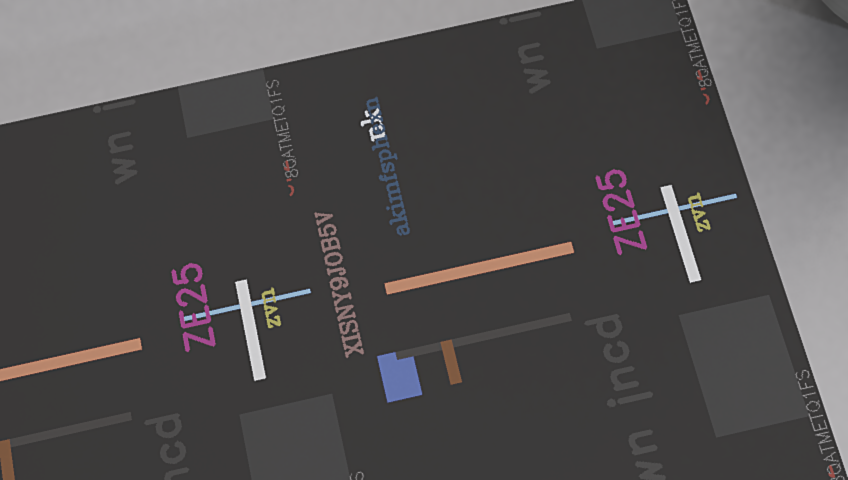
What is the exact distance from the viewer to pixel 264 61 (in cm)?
41.6

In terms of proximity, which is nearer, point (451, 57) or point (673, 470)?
point (673, 470)

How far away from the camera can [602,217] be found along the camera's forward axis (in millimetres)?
368

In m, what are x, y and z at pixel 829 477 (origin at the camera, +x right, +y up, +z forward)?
(0.079, -0.046, 0.343)

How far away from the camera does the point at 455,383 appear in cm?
35.5

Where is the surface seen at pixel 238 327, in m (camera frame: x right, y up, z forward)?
(-0.038, -0.018, 0.362)

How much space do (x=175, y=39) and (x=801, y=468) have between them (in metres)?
0.179

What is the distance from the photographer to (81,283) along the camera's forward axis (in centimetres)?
36.7

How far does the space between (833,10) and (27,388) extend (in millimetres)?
204

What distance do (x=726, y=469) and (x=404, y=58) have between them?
11.4 centimetres

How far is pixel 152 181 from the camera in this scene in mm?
376

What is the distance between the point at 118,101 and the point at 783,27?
0.156 m

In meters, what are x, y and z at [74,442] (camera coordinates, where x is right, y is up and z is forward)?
(-0.070, -0.041, 0.353)

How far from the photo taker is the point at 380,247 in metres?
0.368

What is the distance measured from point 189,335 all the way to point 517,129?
0.083 meters

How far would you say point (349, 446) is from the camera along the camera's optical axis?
1.149ft

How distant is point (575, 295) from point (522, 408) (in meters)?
0.027

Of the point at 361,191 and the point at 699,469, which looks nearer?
the point at 699,469

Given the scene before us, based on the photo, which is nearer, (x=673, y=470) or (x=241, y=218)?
(x=673, y=470)

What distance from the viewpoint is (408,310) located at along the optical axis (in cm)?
36.2

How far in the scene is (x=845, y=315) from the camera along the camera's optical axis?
0.383m
